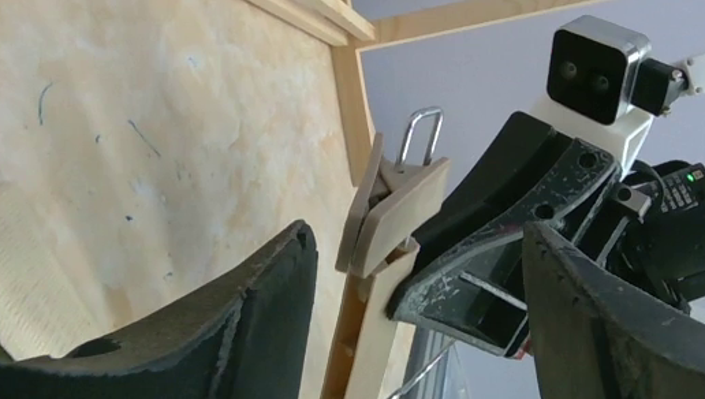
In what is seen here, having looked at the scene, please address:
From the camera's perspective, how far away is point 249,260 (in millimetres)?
119

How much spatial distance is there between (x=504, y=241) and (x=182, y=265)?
0.152m

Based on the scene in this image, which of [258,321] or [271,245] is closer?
[258,321]

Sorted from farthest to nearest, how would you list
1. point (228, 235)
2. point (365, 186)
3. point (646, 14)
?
point (646, 14) > point (228, 235) > point (365, 186)

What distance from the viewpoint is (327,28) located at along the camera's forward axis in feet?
1.632

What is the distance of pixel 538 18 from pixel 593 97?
401 mm

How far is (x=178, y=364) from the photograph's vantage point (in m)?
0.070

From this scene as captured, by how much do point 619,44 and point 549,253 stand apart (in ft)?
0.575

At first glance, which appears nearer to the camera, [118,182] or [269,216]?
[118,182]

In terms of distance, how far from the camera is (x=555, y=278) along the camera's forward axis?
0.113 meters

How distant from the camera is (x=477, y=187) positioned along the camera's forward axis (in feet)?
0.835

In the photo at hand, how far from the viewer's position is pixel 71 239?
0.230 m

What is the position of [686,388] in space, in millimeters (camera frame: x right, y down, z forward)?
(34, 20, 58)

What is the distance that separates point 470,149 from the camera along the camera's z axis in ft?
2.302

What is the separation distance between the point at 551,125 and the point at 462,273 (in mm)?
90

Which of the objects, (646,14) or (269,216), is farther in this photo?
(646,14)

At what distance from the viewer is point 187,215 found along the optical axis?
301 mm

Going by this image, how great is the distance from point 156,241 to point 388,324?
0.392 ft

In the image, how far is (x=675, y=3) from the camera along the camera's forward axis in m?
0.591

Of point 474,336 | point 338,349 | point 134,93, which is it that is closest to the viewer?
point 338,349

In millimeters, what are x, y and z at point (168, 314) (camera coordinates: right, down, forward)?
(-27, 17, 92)

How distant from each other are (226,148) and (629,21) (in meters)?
0.488

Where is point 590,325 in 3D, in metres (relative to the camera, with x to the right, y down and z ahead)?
(0.037, 0.020, 0.090)
